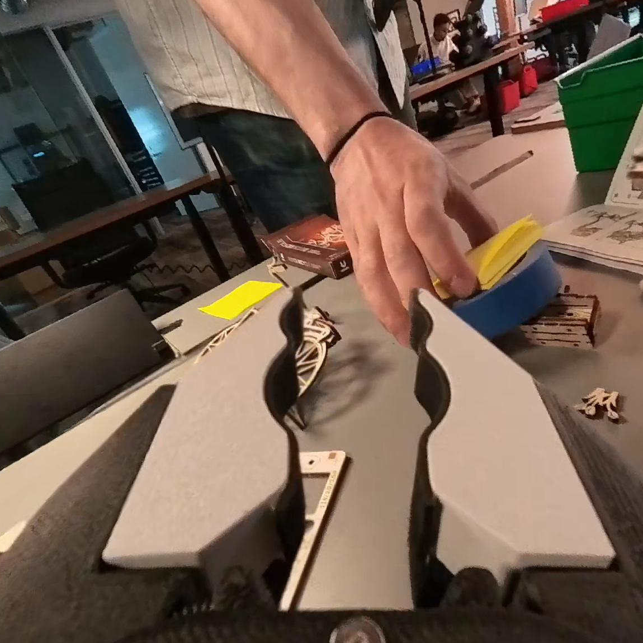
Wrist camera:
Taking depth into account, what's the distance between the surface at 317,60 and the surface at 505,514? Answer: roughly 32.6 centimetres
Tell me the distance between the surface at 78,208 and the surface at 2,447. Answer: roughly 282.4 centimetres
Give the depth of the surface at 219,294 relative to the camera. Answer: roughly 58.8 centimetres
From this vantage point, how far off is the surface at 113,636? Answer: roughly 5.5 centimetres
